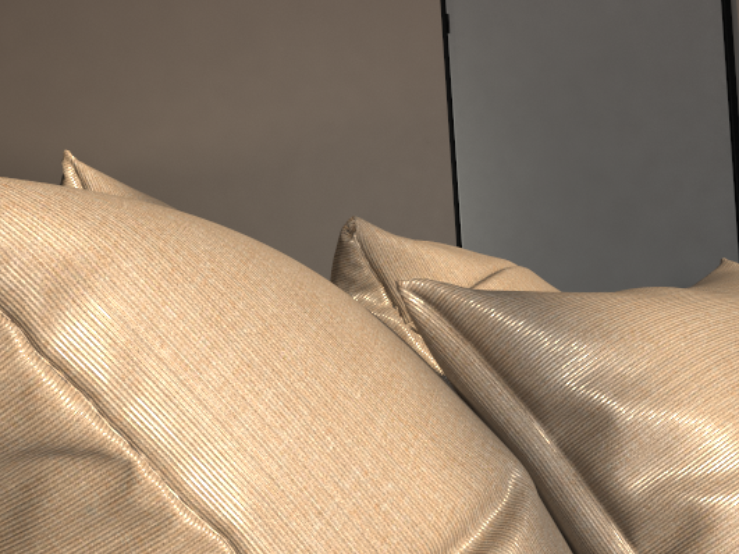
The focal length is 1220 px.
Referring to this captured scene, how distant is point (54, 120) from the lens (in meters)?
3.61

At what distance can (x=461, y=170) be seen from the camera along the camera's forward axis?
12.6 ft

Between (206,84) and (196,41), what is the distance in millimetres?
130

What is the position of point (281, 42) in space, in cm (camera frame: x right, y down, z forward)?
(-26, -70, 372)

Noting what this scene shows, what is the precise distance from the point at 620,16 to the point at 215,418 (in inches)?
139

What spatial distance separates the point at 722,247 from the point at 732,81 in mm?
551

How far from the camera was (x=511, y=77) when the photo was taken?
3883mm

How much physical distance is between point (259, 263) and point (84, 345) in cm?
13

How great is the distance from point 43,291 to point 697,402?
0.41 m

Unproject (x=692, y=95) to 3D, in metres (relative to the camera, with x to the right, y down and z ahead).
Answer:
(1.06, -0.60, 3.98)

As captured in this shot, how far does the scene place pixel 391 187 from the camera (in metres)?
3.76

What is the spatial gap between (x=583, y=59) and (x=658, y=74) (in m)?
0.26

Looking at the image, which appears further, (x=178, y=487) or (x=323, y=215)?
(x=323, y=215)

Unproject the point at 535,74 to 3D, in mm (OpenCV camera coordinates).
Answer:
(531, -647, 3897)

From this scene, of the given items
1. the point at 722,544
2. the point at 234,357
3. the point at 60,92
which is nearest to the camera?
the point at 234,357

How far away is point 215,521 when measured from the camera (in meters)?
0.65

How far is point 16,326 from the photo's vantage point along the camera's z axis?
24.5 inches

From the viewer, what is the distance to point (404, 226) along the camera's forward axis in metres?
3.76

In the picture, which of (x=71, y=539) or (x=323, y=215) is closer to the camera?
(x=71, y=539)

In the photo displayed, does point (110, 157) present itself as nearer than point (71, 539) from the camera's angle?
No

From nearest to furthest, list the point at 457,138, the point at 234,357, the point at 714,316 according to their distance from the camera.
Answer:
the point at 234,357, the point at 714,316, the point at 457,138

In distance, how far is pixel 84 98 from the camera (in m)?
3.62

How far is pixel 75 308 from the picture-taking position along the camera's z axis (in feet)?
2.08
